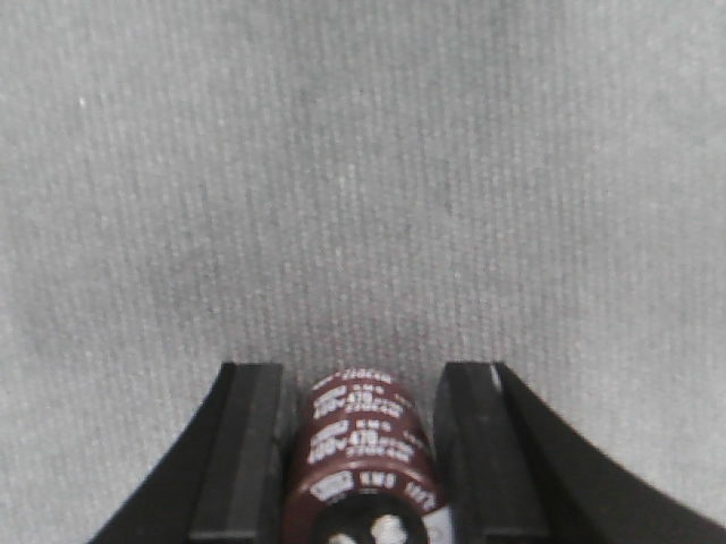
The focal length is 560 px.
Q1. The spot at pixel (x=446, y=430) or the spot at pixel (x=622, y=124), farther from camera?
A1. It would be the spot at pixel (x=622, y=124).

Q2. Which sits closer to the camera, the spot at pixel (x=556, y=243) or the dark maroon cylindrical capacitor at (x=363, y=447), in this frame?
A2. The dark maroon cylindrical capacitor at (x=363, y=447) is closest.

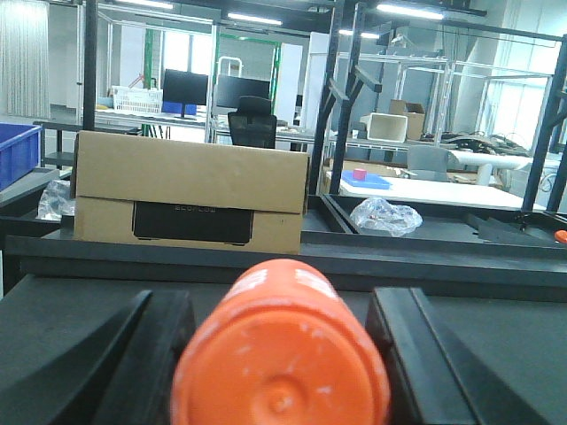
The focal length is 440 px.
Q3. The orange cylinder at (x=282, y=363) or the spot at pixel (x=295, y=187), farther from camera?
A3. It would be the spot at pixel (x=295, y=187).

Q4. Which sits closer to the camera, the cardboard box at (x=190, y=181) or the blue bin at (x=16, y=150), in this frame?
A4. The cardboard box is closest.

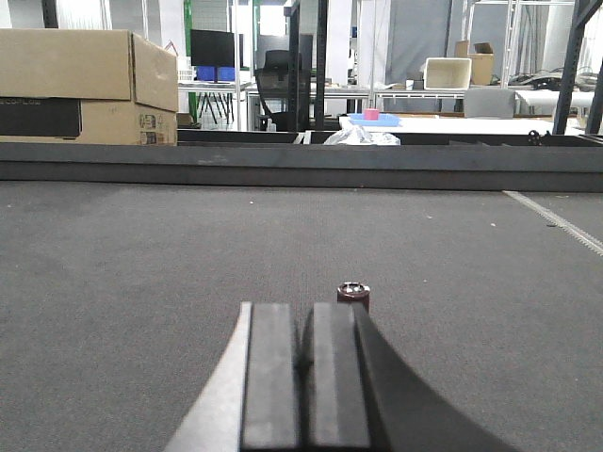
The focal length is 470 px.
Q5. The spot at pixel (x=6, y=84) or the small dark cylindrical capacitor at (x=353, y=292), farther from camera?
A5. It would be the spot at pixel (x=6, y=84).

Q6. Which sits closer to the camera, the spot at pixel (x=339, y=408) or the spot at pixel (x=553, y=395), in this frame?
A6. The spot at pixel (x=339, y=408) is closest.

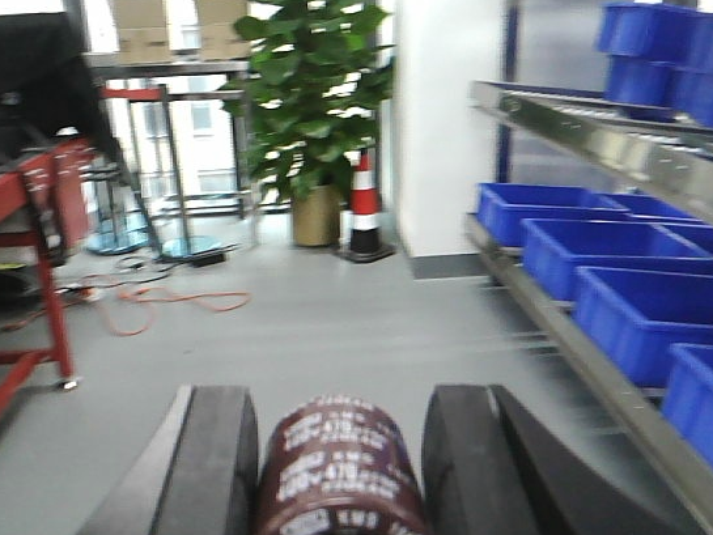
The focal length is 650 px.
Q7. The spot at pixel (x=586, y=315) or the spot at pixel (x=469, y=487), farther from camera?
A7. It would be the spot at pixel (x=586, y=315).

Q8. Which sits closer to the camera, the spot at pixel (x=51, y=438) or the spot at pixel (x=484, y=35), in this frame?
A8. The spot at pixel (x=51, y=438) is closest.

